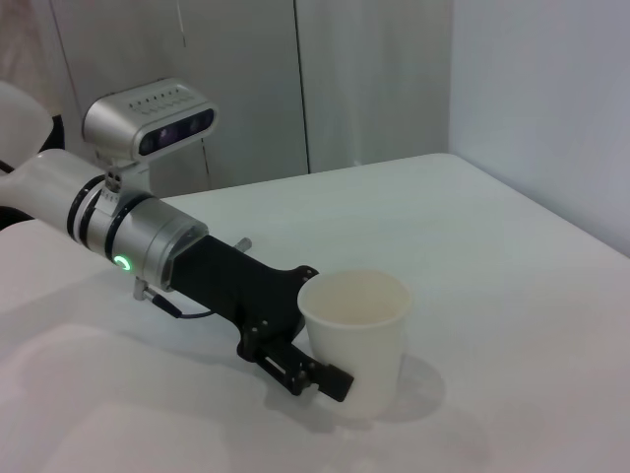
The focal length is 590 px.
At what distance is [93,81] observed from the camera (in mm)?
1813

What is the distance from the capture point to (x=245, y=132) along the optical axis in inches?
76.67

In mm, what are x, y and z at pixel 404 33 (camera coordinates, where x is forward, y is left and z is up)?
(1127, -155, 385)

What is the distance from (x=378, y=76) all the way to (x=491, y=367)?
0.95 m

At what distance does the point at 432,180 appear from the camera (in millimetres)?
774

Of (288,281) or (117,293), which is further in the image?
(117,293)

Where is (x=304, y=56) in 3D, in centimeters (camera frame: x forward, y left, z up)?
(176.4, 5.0, 53.5)

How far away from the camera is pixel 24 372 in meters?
0.46

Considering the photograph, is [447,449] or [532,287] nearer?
[447,449]

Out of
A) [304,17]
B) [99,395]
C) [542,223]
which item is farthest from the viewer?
[304,17]

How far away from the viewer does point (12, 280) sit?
23.07 inches

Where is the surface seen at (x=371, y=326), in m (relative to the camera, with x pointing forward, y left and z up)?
(0.364, -0.031, -0.054)

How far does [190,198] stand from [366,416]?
42.6cm

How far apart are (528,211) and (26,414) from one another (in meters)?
0.54

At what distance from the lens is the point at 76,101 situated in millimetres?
1812

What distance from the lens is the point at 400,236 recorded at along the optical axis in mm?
637

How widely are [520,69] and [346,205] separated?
0.25 meters

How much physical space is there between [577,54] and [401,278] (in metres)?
0.29

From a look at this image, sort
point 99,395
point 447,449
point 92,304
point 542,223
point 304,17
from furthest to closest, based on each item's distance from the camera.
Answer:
point 304,17
point 542,223
point 92,304
point 99,395
point 447,449

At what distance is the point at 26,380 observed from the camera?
1.488 ft

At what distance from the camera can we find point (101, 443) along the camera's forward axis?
395 millimetres

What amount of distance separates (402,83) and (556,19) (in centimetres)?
57.9

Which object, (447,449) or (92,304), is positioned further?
(92,304)
